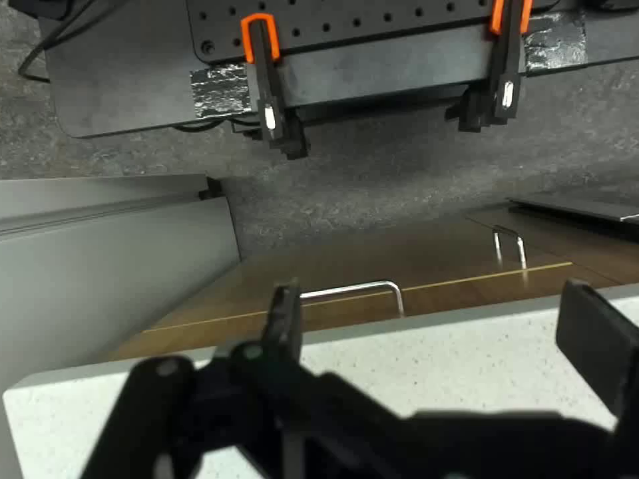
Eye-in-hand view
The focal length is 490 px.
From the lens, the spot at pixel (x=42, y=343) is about 0.495 m away.
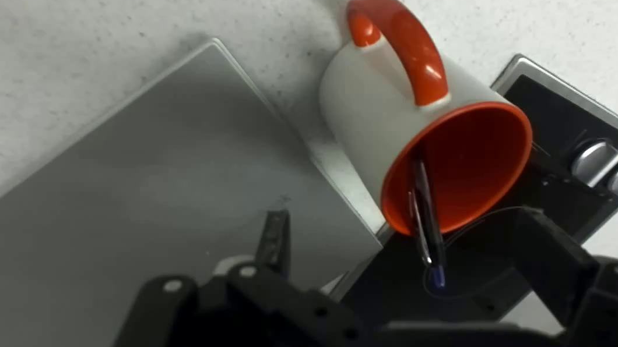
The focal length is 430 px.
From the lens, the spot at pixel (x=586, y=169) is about 0.397 m away.
